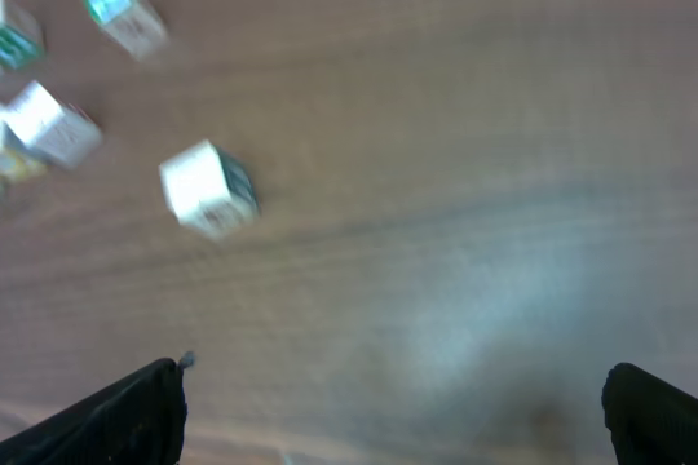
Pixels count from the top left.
Input: Wrist camera view: which way, up or down, to aim the gripper at the cream cube near (128, 20)?
Output: up
Input: How far is the cream cube near (128, 20) beyond where the jaws currently end, along the gripper axis?
Output: 9 in
Input: Lateral shift needed to align the end effector with the cream cube near (128, 20)?
Output: 7 in to the left
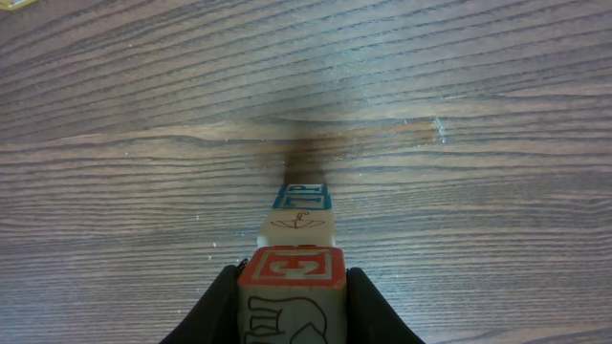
Input: Wrist camera view: which way, up or down, to aim the gripper at the cube near (292, 281)?
Output: up
